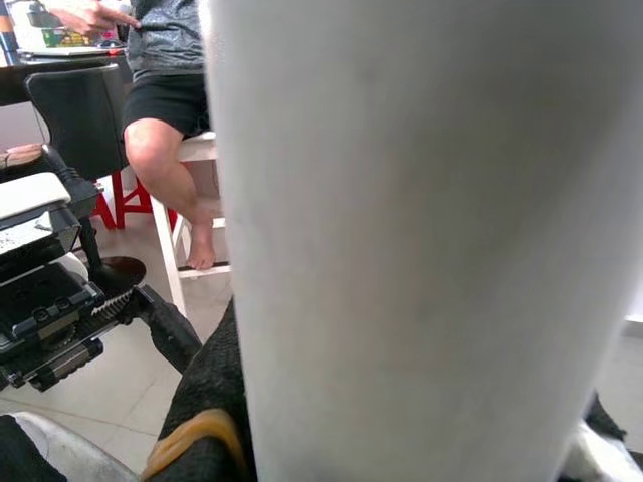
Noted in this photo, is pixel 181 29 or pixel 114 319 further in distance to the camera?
pixel 181 29

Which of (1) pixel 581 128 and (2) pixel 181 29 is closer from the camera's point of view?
(1) pixel 581 128

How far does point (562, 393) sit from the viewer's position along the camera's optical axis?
0.055 meters

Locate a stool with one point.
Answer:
[199, 149]

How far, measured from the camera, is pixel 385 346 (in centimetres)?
5.1

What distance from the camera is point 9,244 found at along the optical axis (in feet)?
0.485

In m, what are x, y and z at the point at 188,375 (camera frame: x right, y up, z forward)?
(-0.022, -0.023, 0.068)

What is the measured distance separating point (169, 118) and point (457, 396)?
3.391ft

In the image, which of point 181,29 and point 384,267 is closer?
point 384,267

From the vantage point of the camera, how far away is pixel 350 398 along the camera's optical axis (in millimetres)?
56

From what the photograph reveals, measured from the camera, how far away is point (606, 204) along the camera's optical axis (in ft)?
0.144

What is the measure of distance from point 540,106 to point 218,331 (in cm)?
6.5

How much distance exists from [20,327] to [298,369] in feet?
0.504

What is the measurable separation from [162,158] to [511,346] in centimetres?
101.1

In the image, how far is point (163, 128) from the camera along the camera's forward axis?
3.121ft

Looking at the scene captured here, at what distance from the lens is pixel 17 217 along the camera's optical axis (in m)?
0.153

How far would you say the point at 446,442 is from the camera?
5.7cm

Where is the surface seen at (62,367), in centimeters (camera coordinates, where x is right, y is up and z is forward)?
(-11.5, -5.8, 17.9)
